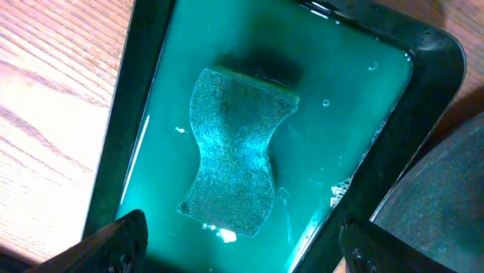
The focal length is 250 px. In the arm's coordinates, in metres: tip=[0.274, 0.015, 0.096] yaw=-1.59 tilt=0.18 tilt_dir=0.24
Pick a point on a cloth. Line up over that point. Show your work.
Cloth: at (238, 152)
Spot straight below the gripper: (247, 153)
Offset right in the picture ≈ -0.007 m
Offset up in the picture ≈ 0.002 m
Picture right, in the arm's axes = (cos(yaw), sin(yaw)) = (cos(-1.59), sin(-1.59)) = (-0.019, -1.000)
Picture up, in the arm's axes = (-sin(yaw), cos(yaw)) = (1.000, -0.019)
Move = offset right × picture right + offset up × picture up = -0.007 × (-0.019, -1.000) + 0.002 × (1.000, -0.019) = (0.002, 0.007) m
New position = tip + move = (0.274, 0.015) + (0.002, 0.007) = (0.276, 0.022) m
Distance to move = √(0.002² + 0.007²) = 0.007 m
Lined up to begin with (within 0.02 m)? 0.007 < 0.02, so yes
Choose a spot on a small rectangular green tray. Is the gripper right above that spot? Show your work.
Small rectangular green tray: at (121, 114)
Spot straight below the gripper: (247, 153)
Offset right in the picture ≈ -0.088 m
Offset up in the picture ≈ 0.026 m
Picture right, in the arm's axes = (cos(yaw), sin(yaw)) = (cos(-1.59), sin(-1.59)) = (-0.019, -1.000)
Picture up, in the arm's axes = (-sin(yaw), cos(yaw)) = (1.000, -0.019)
Move = offset right × picture right + offset up × picture up = -0.088 × (-0.019, -1.000) + 0.026 × (1.000, -0.019) = (0.028, 0.088) m
New position = tip + move = (0.274, 0.015) + (0.028, 0.088) = (0.302, 0.103) m
Distance to move = √(0.028² + 0.088²) = 0.092 m
Lined up (within 0.02 m)? 0.092 ≥ 0.02, so no
